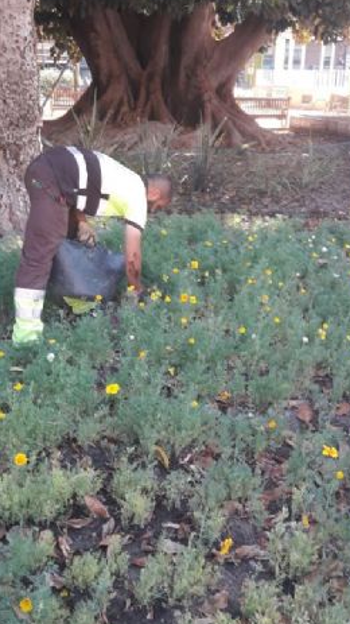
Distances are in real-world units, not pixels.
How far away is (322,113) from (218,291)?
77.9 feet

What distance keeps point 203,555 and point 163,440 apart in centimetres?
72

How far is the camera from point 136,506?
9.93 ft

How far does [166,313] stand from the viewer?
466cm

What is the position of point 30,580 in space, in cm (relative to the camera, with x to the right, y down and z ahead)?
(-50, 93, 274)

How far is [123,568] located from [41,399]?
41.9 inches

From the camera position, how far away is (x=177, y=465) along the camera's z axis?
11.4ft

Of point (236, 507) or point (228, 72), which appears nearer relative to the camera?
point (236, 507)

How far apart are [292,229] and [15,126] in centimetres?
253

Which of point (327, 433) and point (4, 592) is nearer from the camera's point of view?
point (4, 592)

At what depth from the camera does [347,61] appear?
4604 centimetres

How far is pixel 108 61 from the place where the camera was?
14110 millimetres

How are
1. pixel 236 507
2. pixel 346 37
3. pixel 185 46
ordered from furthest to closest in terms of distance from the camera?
pixel 346 37 → pixel 185 46 → pixel 236 507

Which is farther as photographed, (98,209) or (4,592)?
(98,209)

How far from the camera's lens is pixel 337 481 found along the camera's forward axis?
10.4 ft

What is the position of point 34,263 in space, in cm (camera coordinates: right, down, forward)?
(-78, -27, 437)

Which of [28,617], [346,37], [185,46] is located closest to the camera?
[28,617]

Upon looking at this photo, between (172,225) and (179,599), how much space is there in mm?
4277

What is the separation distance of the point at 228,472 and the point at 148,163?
19.2ft

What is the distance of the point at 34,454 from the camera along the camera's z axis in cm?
317

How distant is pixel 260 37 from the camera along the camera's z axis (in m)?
15.5

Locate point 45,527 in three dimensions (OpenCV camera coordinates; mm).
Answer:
(-498, 826, 3021)

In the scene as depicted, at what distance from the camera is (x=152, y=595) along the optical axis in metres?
2.71
